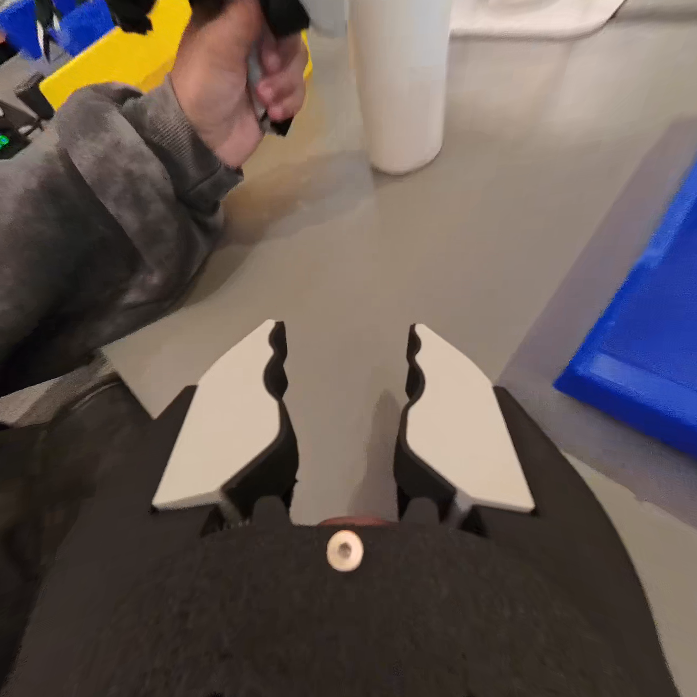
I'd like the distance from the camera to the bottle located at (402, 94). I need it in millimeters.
224
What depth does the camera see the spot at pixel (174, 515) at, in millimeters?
57
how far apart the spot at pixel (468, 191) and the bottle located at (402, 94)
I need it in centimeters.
9.0
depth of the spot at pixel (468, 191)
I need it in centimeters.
25.2
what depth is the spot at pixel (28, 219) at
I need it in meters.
0.222
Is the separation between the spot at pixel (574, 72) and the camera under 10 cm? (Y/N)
N
